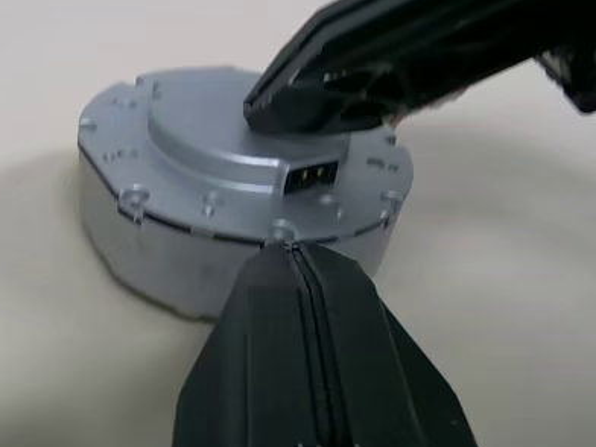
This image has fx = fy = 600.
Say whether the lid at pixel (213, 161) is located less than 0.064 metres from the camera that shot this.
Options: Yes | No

No

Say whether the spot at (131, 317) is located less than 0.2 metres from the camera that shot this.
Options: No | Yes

Yes

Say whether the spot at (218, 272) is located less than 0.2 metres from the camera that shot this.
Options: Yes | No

Yes

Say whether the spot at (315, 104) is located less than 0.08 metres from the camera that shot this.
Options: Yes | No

No

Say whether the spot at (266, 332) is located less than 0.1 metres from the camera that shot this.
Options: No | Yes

Yes

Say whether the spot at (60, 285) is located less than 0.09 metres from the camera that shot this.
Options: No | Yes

No

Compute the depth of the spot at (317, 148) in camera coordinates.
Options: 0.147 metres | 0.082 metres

0.147 metres

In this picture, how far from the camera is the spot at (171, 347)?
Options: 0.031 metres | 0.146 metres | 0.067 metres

0.146 metres

